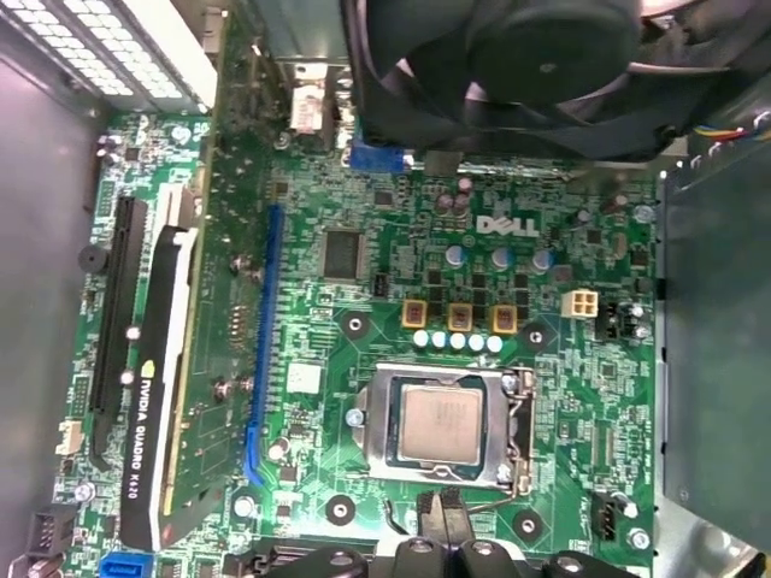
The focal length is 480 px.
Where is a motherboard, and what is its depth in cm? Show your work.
Pixel: (341, 342)
Opposite edges: (83, 295), (654, 299)
Apparent span = sqrt((654 - 83)^2 + (299 - 295)^2) = 571 px
Actual span: about 24.2 cm
Depth = focal length * actual span / apparent span = 480 * 24.2 / 571 = 20.3 cm
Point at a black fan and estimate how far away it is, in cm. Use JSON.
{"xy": [569, 78], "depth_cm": 11.1}
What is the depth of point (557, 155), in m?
0.155
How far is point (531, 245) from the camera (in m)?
0.202
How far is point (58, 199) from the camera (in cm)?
19.2
